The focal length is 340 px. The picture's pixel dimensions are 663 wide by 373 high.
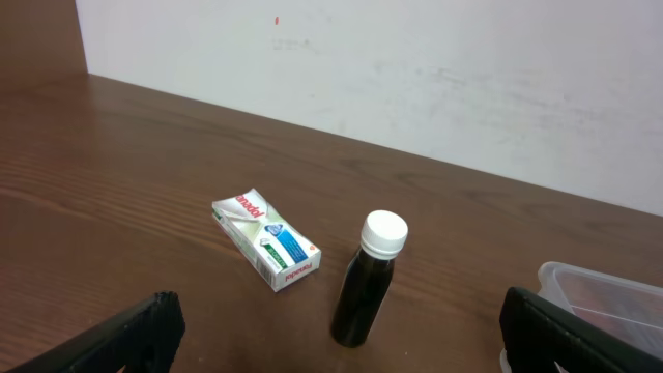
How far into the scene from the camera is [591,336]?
65 millimetres

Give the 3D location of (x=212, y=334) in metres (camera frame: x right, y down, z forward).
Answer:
(-0.092, 0.111, 0.254)

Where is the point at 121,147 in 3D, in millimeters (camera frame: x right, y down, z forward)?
(-284, -54, 446)

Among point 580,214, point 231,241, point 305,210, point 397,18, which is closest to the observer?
point 231,241

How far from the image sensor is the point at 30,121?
0.46 meters

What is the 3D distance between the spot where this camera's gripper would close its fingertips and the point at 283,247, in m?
0.21

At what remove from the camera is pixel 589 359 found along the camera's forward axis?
63 mm

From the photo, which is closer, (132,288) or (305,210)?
(132,288)

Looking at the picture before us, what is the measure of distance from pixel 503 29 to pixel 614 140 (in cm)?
26.5

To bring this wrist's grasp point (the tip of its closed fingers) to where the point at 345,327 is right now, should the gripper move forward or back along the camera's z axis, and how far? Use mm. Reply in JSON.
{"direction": "forward", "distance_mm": 163}

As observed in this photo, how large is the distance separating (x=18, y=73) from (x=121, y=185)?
0.34 m

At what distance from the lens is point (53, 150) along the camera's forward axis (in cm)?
41.2

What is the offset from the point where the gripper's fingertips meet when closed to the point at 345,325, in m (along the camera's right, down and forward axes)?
(0.010, 0.072, 0.162)

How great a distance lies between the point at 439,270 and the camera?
0.36 m

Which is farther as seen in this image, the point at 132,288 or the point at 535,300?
the point at 132,288

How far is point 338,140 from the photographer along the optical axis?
0.60 metres

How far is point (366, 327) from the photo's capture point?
257mm

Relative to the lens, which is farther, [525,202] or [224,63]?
[224,63]

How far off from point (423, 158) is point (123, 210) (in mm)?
465

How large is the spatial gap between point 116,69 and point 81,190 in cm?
36.8

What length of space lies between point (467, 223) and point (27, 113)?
0.64 meters

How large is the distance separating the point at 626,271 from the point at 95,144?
2.335ft

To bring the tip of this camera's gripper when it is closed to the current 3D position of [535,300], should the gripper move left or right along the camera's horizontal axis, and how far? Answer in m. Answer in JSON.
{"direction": "right", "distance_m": 0.050}

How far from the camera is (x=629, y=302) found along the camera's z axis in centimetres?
25.2

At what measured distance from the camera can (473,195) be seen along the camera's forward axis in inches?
20.62

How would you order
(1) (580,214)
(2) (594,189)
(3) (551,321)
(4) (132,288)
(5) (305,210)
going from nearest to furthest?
(3) (551,321) < (4) (132,288) < (5) (305,210) < (1) (580,214) < (2) (594,189)

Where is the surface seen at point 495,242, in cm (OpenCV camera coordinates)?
(20.7, 7.1, 42.8)
